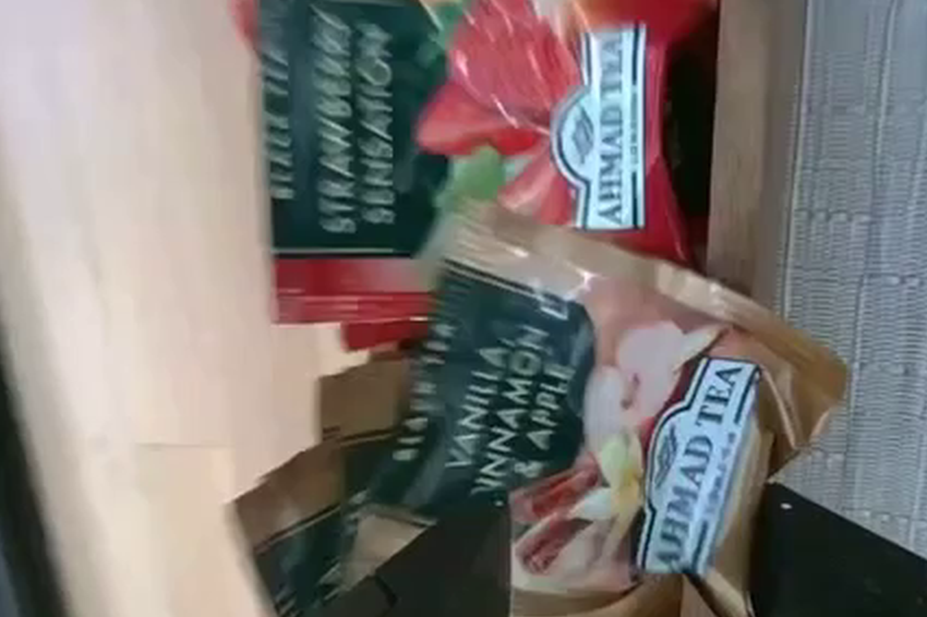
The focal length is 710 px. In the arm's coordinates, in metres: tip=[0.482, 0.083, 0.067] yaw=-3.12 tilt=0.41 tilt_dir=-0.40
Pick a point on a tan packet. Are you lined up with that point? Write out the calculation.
Tan packet: pixel (614, 426)
Going straight down, the gripper lands at: (626, 496)
Offset right in the picture ≈ -0.002 m
Offset up in the picture ≈ 0.012 m
Picture right, in the arm's axes = (cos(yaw), sin(yaw)) = (cos(-3.12), sin(-3.12)) = (-1.000, -0.022)
Picture up, in the arm's axes = (-sin(yaw), cos(yaw)) = (0.022, -1.000)
Move = offset right × picture right + offset up × picture up = -0.002 × (-1.000, -0.022) + 0.012 × (0.022, -1.000) = (0.002, -0.012) m
Goal = tip + move = (0.482, 0.083) + (0.002, -0.012) = (0.484, 0.071) m
Distance to move = √(0.002² + (-0.012)²) = 0.012 m
Lined up (within 0.02 m)? 0.012 < 0.02, so yes
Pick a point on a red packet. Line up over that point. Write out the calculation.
Red packet: pixel (485, 112)
Going straight down, the gripper lands at: (626, 496)
Offset right in the picture ≈ -0.028 m
Offset up in the picture ≈ 0.062 m
Picture right, in the arm's axes = (cos(yaw), sin(yaw)) = (cos(-3.12), sin(-3.12)) = (-1.000, -0.022)
Picture up, in the arm's axes = (-sin(yaw), cos(yaw)) = (0.022, -1.000)
Move = offset right × picture right + offset up × picture up = -0.028 × (-1.000, -0.022) + 0.062 × (0.022, -1.000) = (0.029, -0.061) m
Goal = tip + move = (0.482, 0.083) + (0.029, -0.061) = (0.511, 0.022) m
Distance to move = √(0.029² + (-0.061)²) = 0.068 m
Lined up before the move (within 0.02 m)? 0.068 ≥ 0.02, so no
